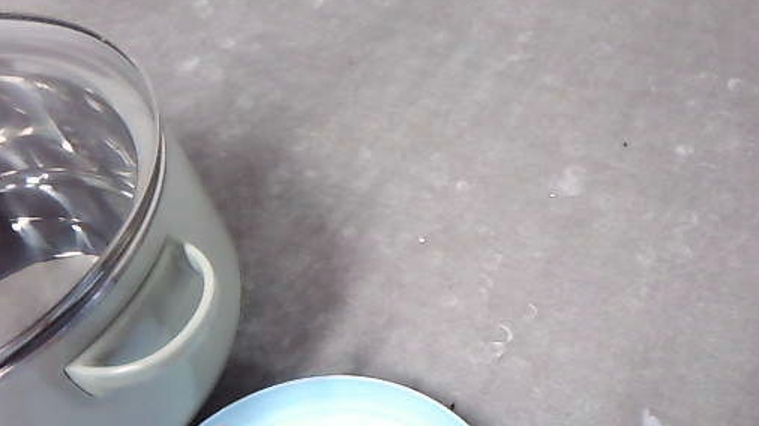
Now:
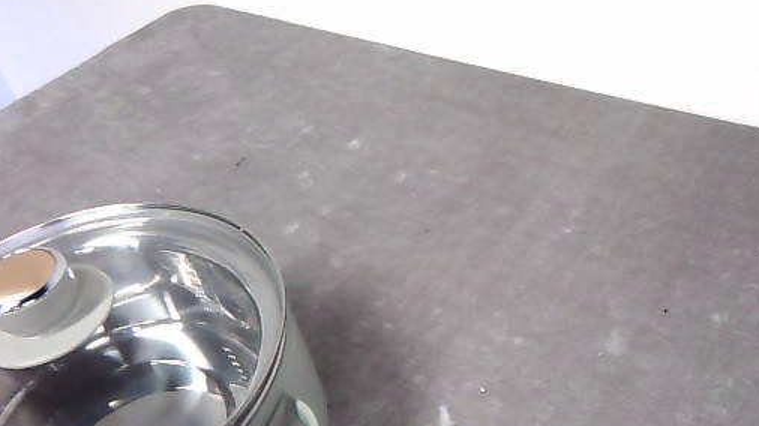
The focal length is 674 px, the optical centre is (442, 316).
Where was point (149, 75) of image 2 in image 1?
out of view
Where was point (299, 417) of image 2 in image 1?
[191, 266]
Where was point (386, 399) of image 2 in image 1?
[311, 255]
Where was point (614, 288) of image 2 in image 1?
[567, 122]
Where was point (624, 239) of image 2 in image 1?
[579, 66]
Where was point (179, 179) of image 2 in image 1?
[50, 11]
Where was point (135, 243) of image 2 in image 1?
out of view
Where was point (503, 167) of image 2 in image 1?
out of view
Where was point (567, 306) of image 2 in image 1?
[515, 144]
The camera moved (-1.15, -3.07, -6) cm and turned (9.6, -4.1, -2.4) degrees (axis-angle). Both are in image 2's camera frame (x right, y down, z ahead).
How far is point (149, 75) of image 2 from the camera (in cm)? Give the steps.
Match in image 1: out of view, so can't triangulate
Depth by eye ≈ 84.0 cm
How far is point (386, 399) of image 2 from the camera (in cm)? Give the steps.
Match in image 1: (311, 255)
Lens distortion: small
With the camera's turn undone = (311, 255) rotated by (-9.6, 4.1, 2.4) degrees = (361, 364)
Parallax in y = 364 − 399 = -35 px
Pixels from centre = 364 − 316 = 48 px
Depth = (focal length × move down − pixels from centre × move ahead) ÷ parallax = (674 × (-3.07) − 48 × (-6)) ÷ (-35) = (-2069.18 − (-288)) ÷ (-35) = -1781.18 ÷ (-35) = 50.9 cm
